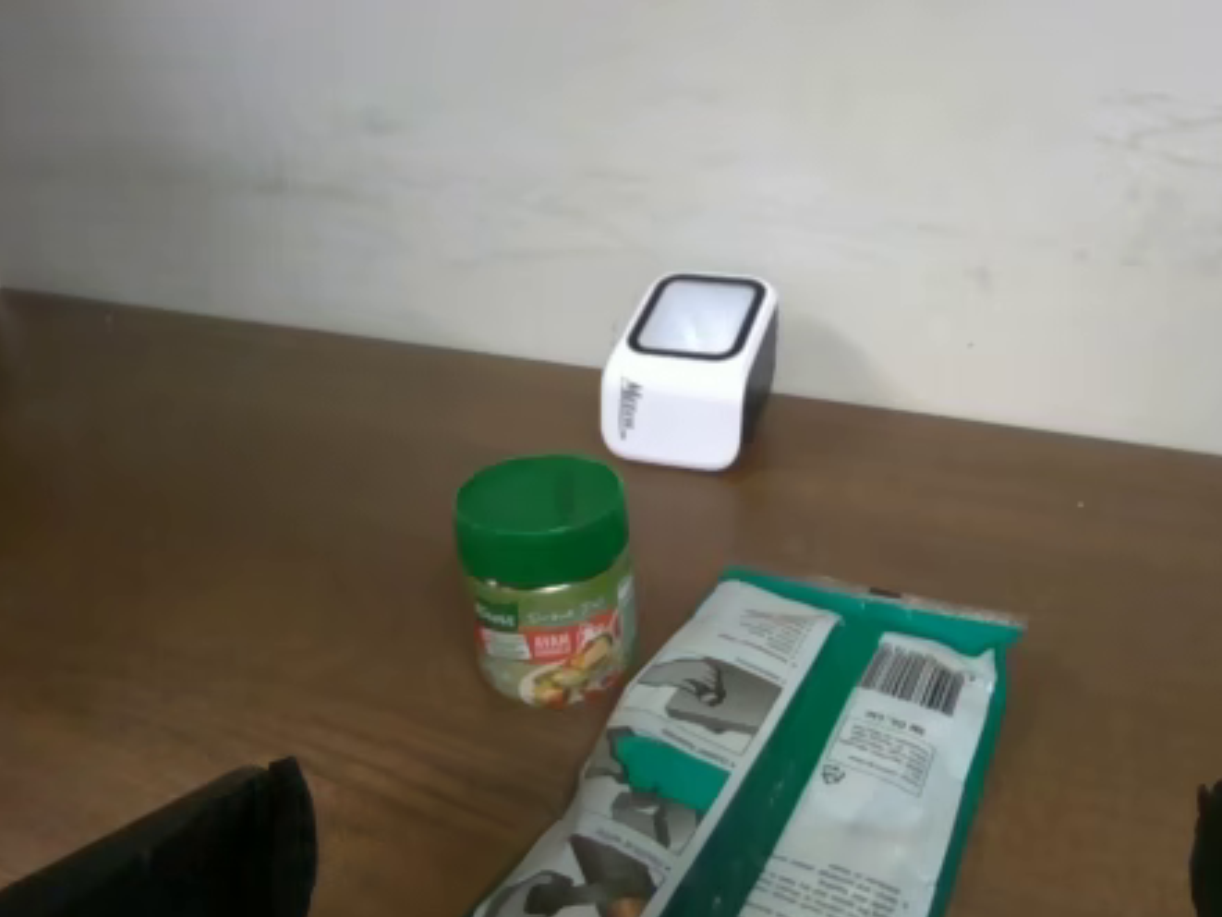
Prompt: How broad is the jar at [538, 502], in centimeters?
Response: About 6.1 cm.

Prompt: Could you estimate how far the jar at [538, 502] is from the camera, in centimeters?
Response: About 34.0 cm from the camera.

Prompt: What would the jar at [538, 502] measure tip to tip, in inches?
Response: Roughly 3.9 in at its longest.

